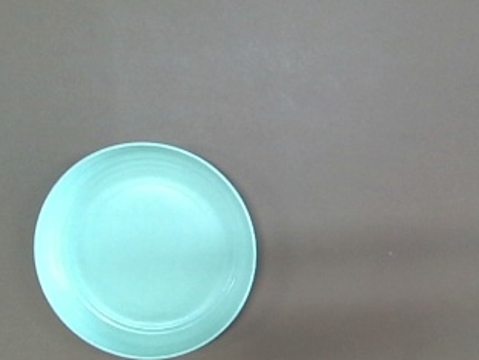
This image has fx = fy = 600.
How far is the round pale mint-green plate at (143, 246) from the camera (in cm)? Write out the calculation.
True span ≈ 19.8 cm
Opposite edges: (34, 251), (255, 251)
Apparent span = 255 - 34 = 221 px
Depth = focal length × true span / apparent span = 600 × 19.8 / 221 = 53.8 cm
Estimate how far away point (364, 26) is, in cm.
53.4
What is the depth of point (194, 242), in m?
0.55
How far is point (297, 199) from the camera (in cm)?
55.4
